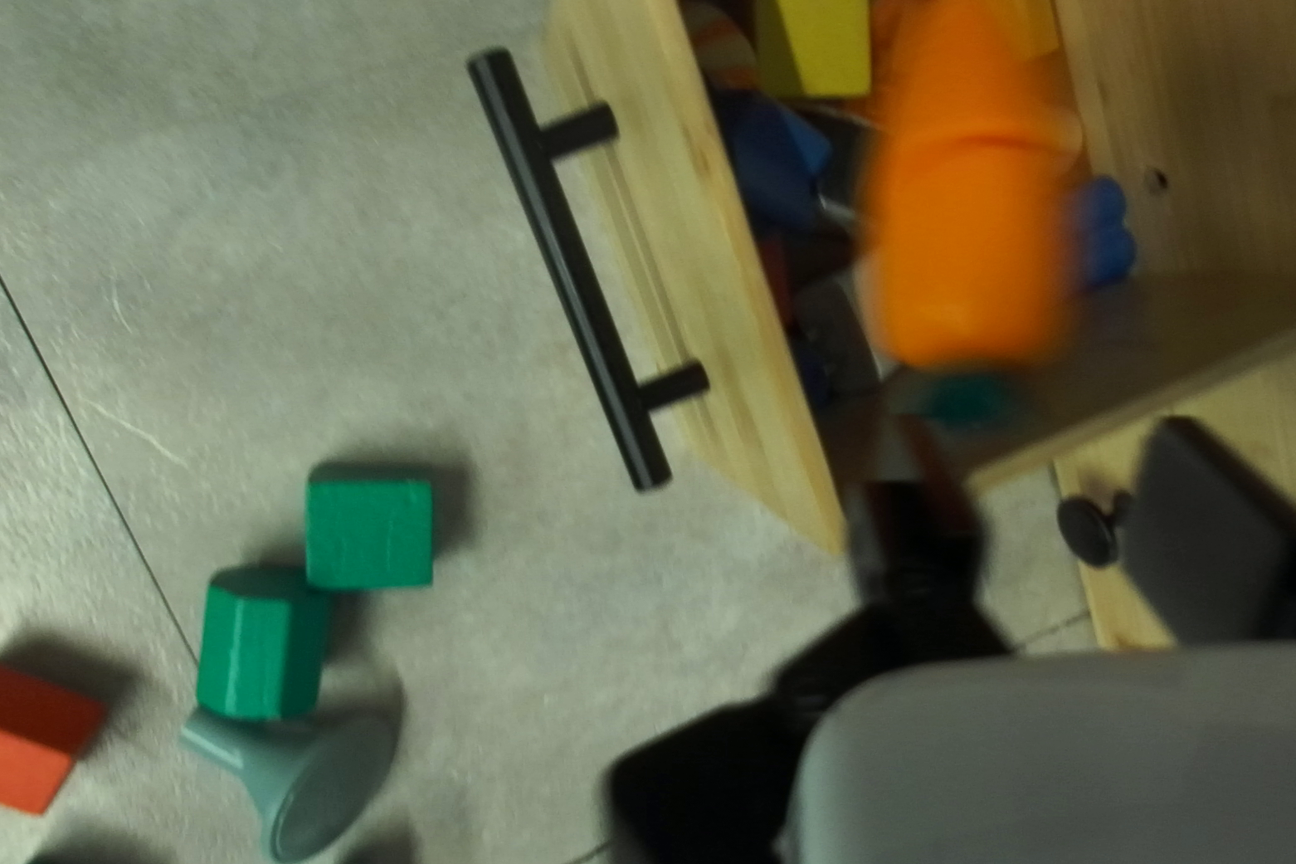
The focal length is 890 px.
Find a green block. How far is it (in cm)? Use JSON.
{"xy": [267, 614], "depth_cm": 28.2}
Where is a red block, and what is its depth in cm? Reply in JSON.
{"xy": [7, 729], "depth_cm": 26.9}
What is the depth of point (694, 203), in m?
0.203
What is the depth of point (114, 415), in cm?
29.3
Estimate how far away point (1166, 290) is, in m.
0.301
